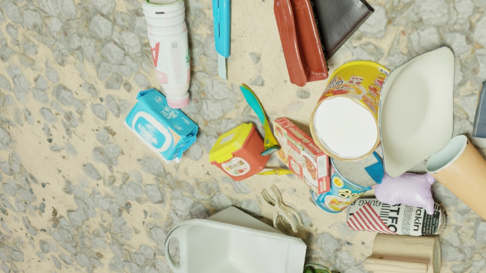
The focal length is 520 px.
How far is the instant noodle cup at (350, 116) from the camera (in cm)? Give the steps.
Edges: (351, 61), (350, 160)
Actual size ≈ 15.1 cm
Size in the image = √((351 - 350)² + (160 - 61)²) = 99 px
Depth = focal length × actual size / size in the image = 520 × 15.1 / 99 = 79.3 cm
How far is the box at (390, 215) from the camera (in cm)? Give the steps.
Edges: (346, 213), (446, 221)
Actual size ≈ 17.2 cm
Size in the image = √((446 - 346)² + (221 - 213)²) = 100 px
Depth = focal length × actual size / size in the image = 520 × 17.2 / 100 = 89.4 cm
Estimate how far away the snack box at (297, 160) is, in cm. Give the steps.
Edges: (272, 124), (330, 182)
Actual size ≈ 13.6 cm
Size in the image = √((330 - 272)² + (182 - 124)²) = 82 px
Depth = focal length × actual size / size in the image = 520 × 13.6 / 82 = 86.2 cm
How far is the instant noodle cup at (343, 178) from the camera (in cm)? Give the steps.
Edges: (313, 201), (378, 153)
Actual size ≈ 13.6 cm
Size in the image = √((378 - 313)² + (201 - 153)²) = 81 px
Depth = focal length × actual size / size in the image = 520 × 13.6 / 81 = 87.3 cm
